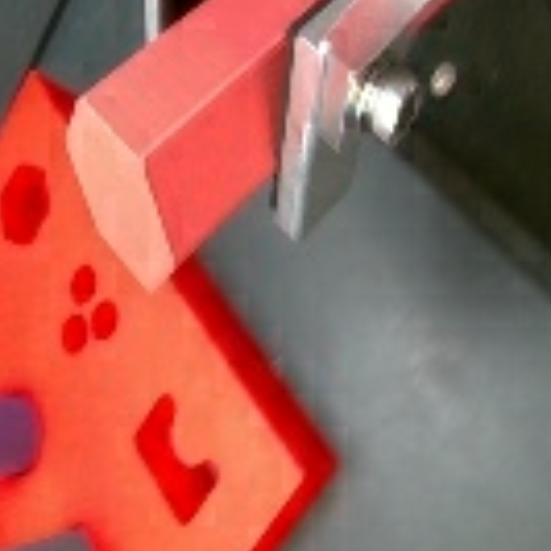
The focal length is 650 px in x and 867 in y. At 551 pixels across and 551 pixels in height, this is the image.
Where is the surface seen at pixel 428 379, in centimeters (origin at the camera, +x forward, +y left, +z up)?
(30.9, -7.0, -3.6)

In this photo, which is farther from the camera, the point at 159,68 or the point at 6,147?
the point at 6,147

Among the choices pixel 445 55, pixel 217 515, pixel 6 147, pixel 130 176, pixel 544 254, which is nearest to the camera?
pixel 130 176

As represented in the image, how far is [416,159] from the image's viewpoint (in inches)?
10.34

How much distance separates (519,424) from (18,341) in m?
0.253

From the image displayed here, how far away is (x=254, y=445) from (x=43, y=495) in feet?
0.409

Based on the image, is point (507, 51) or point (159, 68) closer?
point (159, 68)

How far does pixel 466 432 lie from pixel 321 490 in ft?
0.231

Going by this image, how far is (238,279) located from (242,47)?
22.4 cm

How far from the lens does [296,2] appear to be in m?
0.138

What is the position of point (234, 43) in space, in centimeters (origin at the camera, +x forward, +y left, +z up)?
(13.0, 0.9, 3.5)

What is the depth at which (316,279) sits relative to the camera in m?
0.333

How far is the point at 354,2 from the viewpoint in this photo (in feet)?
0.390

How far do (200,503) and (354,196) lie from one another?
0.137 meters

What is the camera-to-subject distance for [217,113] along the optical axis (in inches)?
4.88

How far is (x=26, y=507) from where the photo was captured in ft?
1.097

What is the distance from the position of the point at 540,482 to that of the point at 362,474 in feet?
0.251

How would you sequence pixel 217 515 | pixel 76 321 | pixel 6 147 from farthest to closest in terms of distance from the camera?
1. pixel 6 147
2. pixel 76 321
3. pixel 217 515

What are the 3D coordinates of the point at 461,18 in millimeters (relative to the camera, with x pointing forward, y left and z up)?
(308, -85, 89)

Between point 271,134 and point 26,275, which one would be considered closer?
point 271,134

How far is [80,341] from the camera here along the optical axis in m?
0.342

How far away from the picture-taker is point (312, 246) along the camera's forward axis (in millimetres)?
336

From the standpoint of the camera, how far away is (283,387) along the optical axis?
33.1 cm
